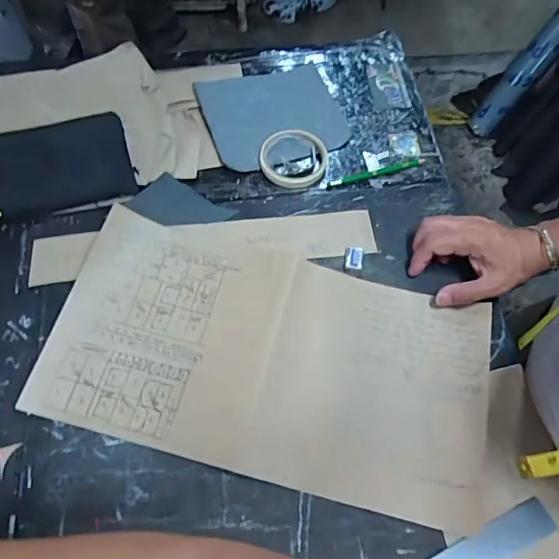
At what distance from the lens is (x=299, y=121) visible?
2.099 feet

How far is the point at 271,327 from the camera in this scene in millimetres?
480

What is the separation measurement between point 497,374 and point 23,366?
49.8cm

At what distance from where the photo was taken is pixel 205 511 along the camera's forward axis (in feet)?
1.343

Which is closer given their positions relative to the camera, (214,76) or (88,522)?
(88,522)

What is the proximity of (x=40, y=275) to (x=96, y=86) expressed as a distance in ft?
0.978

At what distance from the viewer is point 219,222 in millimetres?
542

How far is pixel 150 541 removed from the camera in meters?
0.274

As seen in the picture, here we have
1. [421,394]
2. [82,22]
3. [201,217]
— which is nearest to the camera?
[421,394]

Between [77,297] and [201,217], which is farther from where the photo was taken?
[201,217]

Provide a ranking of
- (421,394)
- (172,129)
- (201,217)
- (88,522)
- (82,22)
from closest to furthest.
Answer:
(88,522), (421,394), (201,217), (172,129), (82,22)

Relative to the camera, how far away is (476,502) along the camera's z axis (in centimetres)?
41.2

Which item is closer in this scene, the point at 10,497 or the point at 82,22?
the point at 10,497

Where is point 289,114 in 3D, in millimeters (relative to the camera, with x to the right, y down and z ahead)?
(14, -233, 644)

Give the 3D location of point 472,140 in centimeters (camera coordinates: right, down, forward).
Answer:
(77.6, -56.0, 183.1)

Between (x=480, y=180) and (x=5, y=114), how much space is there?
1.643 m

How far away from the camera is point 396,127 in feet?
2.129

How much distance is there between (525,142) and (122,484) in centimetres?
179.9

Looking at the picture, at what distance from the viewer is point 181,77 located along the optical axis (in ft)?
2.171

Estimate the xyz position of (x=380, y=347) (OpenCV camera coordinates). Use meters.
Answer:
(0.106, 0.072, 0.479)

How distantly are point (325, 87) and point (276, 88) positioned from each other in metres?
0.072

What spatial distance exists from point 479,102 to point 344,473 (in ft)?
6.077

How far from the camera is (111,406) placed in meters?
0.449
